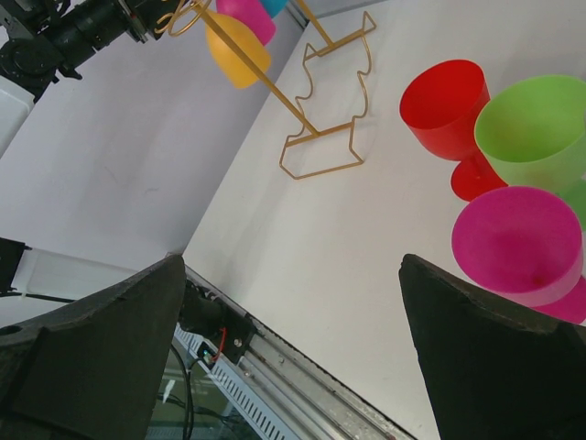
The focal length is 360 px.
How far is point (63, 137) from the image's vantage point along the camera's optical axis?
2.321 ft

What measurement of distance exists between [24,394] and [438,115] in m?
0.424

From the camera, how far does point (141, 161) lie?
32.04 inches

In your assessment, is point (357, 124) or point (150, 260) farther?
point (150, 260)

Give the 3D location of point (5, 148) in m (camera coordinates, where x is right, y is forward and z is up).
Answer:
(-0.362, 0.440, 0.088)

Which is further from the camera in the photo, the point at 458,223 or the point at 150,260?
the point at 150,260

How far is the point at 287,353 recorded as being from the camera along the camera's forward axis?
54.4cm

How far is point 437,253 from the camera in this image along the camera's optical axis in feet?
1.510

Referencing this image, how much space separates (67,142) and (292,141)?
45.5 cm

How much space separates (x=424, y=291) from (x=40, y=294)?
0.468 meters

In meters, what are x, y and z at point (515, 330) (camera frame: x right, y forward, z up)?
(0.046, 0.074, -0.023)

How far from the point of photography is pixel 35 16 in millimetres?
459

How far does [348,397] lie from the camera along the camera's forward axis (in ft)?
1.490

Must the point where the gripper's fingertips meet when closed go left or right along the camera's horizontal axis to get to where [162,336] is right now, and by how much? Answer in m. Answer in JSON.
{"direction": "left", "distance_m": 0.044}

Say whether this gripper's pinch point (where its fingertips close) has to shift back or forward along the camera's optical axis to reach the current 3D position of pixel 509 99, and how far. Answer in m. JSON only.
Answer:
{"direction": "forward", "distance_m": 0.162}

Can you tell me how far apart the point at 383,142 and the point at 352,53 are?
0.279 m

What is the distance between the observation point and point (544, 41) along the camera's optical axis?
486 millimetres

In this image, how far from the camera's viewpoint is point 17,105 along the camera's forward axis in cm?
44.0

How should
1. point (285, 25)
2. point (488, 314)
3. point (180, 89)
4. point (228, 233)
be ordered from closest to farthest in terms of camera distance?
1. point (488, 314)
2. point (228, 233)
3. point (180, 89)
4. point (285, 25)

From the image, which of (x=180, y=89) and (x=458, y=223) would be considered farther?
(x=180, y=89)

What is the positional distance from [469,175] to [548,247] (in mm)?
190

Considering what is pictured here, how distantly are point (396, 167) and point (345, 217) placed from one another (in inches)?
4.41

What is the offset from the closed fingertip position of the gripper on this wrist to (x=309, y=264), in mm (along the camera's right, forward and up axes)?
(23, 442, -57)

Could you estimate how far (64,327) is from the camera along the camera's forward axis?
75 mm

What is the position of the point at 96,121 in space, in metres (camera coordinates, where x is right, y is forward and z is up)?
(-0.416, 0.738, 0.205)

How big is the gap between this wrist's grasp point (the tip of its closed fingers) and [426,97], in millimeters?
318

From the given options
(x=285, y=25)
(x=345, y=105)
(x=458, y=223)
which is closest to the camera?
(x=458, y=223)
